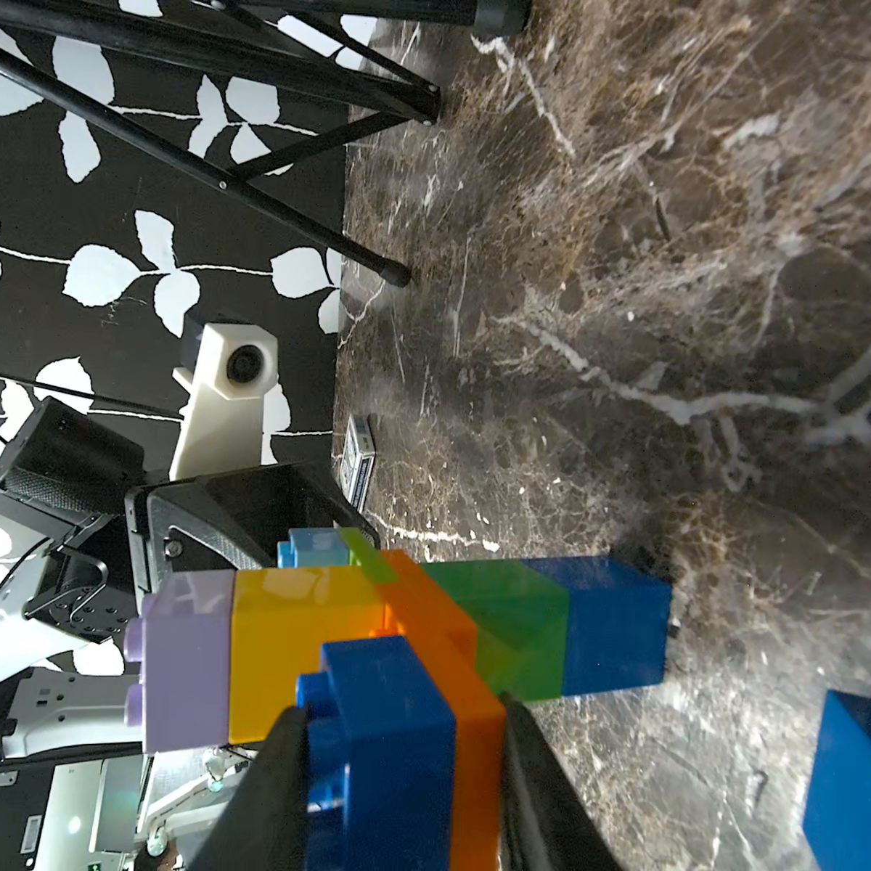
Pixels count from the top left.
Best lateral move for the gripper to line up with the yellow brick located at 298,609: left.
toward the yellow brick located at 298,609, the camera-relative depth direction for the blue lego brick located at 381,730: farther
